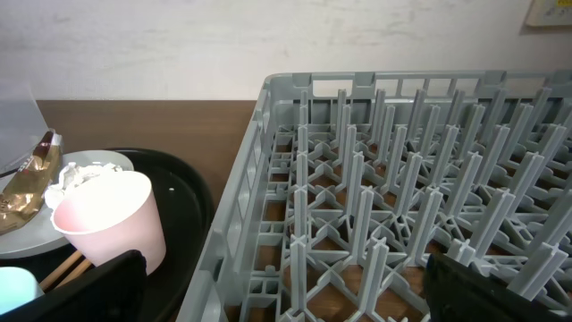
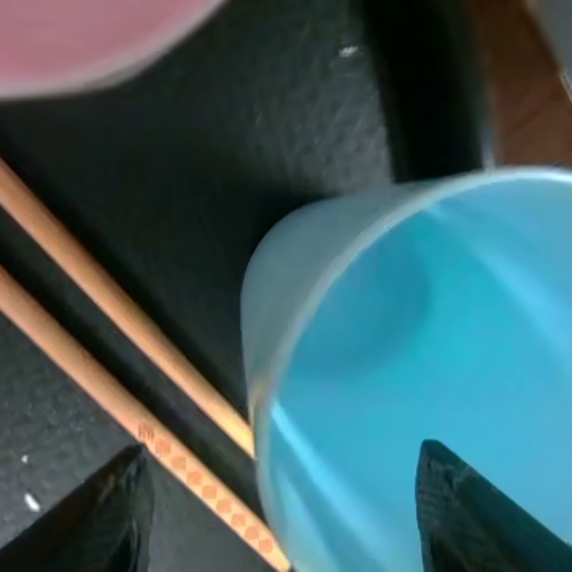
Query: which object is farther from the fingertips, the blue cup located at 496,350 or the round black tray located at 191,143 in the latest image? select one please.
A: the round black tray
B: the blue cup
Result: A: the round black tray
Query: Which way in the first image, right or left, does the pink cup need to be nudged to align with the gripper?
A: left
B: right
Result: B: right
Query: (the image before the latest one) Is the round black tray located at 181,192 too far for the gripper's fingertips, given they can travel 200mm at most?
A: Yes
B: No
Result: A: Yes
